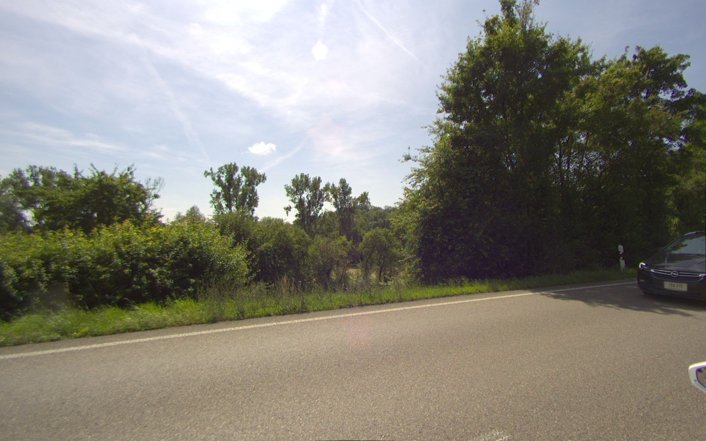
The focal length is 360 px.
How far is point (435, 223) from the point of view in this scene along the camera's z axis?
37.7 feet

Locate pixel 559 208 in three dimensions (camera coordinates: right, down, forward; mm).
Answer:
(8333, -574, 14778)

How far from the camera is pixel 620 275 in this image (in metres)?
11.1

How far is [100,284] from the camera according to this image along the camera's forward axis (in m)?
6.68

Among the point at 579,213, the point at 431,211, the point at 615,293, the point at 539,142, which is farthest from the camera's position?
the point at 579,213

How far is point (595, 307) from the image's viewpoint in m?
6.71

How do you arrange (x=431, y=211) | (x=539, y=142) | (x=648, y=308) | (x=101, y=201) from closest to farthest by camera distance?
(x=648, y=308) → (x=431, y=211) → (x=539, y=142) → (x=101, y=201)

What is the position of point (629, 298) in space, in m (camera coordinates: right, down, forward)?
(5.69, 1.52, 7.53)

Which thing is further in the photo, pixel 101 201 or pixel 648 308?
pixel 101 201

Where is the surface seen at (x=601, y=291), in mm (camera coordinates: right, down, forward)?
(5651, 1515, 8339)

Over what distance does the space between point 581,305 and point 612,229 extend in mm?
10840

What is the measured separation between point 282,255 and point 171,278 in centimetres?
2428

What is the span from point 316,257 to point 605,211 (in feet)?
73.1

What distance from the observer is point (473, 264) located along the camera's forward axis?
11.5 m

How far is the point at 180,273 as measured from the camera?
7299 mm

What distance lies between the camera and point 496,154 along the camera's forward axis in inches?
490

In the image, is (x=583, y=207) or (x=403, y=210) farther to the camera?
(x=583, y=207)

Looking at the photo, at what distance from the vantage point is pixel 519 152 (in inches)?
497

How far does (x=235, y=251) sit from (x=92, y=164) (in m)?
20.3

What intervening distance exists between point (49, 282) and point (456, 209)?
33.3ft

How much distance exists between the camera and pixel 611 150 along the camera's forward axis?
16096 millimetres

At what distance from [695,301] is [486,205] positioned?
18.9 ft

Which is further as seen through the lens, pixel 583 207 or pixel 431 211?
pixel 583 207
